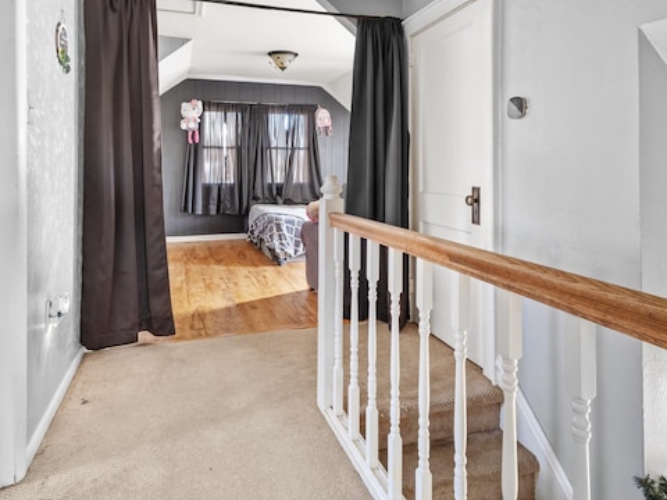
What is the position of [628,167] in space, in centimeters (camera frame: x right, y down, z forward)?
(103, -29, 187)

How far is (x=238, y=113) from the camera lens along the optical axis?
25.7 feet

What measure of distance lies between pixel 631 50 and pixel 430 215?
155 centimetres

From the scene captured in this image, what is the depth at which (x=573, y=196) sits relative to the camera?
2.10 meters

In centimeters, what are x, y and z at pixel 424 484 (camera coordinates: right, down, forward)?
(24, 63, 138)

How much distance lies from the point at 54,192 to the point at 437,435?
196 cm

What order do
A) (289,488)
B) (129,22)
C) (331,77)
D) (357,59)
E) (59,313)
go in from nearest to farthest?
(289,488)
(59,313)
(129,22)
(357,59)
(331,77)

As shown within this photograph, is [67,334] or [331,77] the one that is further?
[331,77]

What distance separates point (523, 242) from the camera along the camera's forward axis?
239cm

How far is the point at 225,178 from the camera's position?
7.86 meters

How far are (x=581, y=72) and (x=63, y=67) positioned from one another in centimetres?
216

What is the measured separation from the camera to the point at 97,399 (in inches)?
88.8

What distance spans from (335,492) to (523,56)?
1.98 meters

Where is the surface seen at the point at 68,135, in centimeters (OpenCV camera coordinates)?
(-127, -55, 245)

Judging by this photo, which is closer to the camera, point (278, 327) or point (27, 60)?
point (27, 60)

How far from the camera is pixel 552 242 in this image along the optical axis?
221 cm

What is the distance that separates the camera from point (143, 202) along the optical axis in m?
2.90

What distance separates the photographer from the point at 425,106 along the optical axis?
325 centimetres

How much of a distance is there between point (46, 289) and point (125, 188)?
932mm

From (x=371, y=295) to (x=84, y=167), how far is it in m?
1.83

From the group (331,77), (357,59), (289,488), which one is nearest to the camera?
(289,488)

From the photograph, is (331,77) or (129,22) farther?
(331,77)

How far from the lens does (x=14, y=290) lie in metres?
1.61
